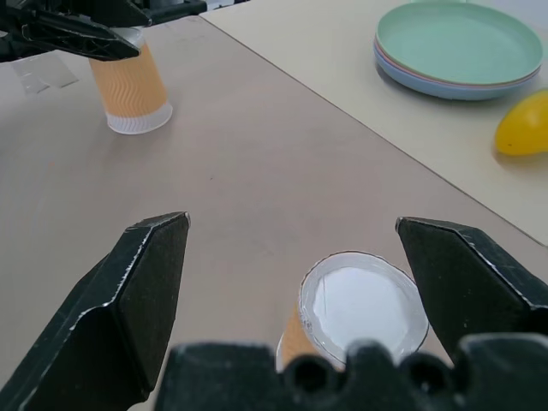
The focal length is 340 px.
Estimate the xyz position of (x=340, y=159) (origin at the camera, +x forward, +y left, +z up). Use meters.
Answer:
(0.330, -0.068, 0.043)

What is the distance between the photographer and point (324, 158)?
331 millimetres

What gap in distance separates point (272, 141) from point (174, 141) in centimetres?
10.2

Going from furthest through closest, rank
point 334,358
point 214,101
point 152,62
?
point 214,101
point 152,62
point 334,358

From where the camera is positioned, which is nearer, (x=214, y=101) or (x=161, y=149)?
(x=161, y=149)

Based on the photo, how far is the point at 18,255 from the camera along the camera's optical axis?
260mm

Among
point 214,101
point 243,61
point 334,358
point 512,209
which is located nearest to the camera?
point 334,358

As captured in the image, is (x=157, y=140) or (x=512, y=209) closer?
(x=512, y=209)

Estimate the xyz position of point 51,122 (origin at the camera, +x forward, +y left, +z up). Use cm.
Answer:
(37.7, 24.4, 9.1)

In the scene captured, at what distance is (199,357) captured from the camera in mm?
47

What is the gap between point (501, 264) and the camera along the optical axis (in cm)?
6.5

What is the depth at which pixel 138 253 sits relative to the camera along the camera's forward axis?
67mm

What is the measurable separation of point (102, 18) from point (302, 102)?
0.217 metres

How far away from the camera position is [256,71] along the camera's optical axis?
451mm

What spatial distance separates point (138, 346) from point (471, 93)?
411mm

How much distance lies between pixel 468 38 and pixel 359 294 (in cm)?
45.3

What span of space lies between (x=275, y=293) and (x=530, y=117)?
27.0cm

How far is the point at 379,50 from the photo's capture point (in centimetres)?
41.8

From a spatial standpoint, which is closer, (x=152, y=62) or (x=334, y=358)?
(x=334, y=358)

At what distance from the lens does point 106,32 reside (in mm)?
264

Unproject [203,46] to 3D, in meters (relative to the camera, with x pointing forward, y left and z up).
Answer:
(0.503, 0.099, 0.234)

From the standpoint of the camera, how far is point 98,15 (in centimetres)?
30.0

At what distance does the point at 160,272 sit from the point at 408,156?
31.1 centimetres
